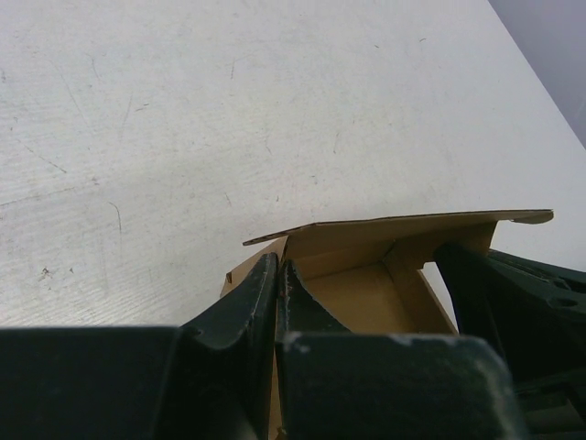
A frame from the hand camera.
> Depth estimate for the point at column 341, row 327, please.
~0.078 m
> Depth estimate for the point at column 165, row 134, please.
~0.237 m
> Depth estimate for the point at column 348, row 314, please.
~0.234 m
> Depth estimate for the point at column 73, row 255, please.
~0.191 m
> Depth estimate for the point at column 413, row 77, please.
~0.370 m
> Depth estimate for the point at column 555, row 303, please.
~0.141 m
